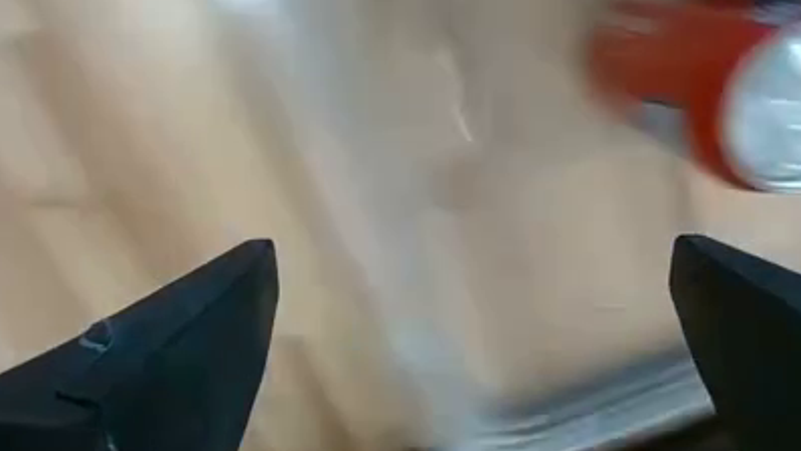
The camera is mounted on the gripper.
Q: If the end effector should aim straight at the red soda can @ column 751, row 65, what in-plane move is needed? Answer in a sentence.
A: In the wrist camera view, aligning the jaws with the red soda can @ column 751, row 65 takes a move of 3.3 inches right and 0.6 inches up.
Q: How far does the hand have to reach forward to get level with the red soda can @ column 751, row 65? Answer in a sentence.
A: For the fingertips to be even with the red soda can @ column 751, row 65, the arm must advance 3.6 inches.
